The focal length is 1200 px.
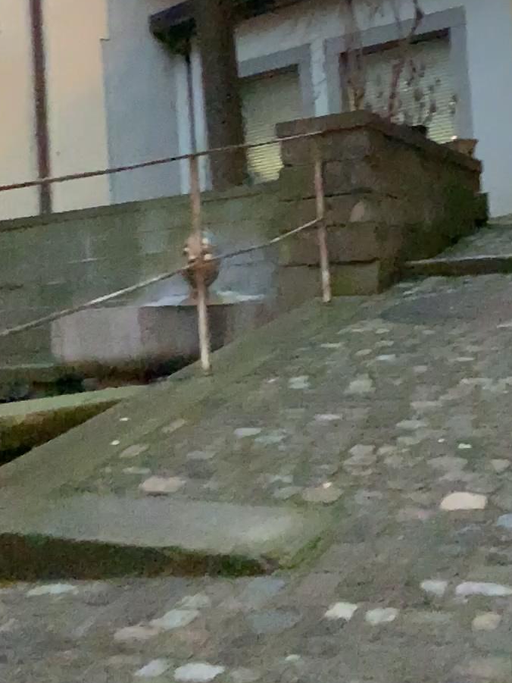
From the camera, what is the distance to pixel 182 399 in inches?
157

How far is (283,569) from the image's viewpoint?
8.37 feet

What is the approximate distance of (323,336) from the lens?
15.2ft

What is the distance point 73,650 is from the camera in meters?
2.27

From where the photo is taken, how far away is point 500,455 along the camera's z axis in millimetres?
3085

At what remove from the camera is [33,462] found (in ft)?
11.5

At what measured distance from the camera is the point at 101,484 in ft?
10.5

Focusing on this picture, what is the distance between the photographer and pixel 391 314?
484 cm

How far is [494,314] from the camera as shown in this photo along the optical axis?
4610 millimetres
